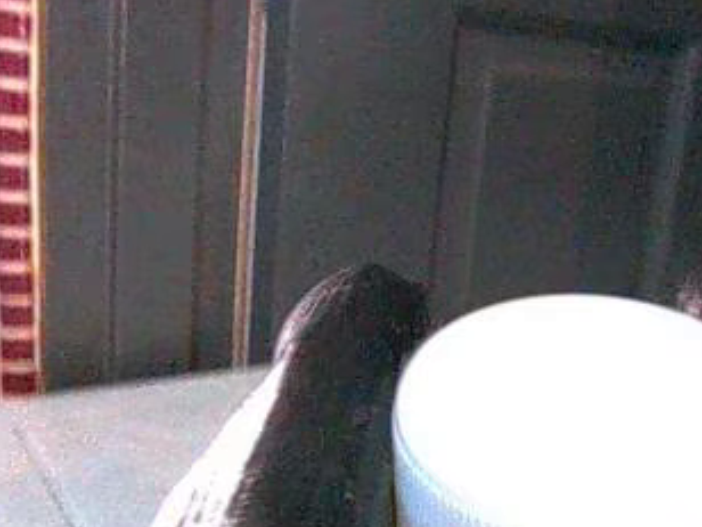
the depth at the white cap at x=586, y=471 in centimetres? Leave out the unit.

5.9

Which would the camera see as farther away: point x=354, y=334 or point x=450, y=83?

point x=450, y=83

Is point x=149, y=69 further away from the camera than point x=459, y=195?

Nope

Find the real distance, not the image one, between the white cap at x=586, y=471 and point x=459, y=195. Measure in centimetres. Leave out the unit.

57.5

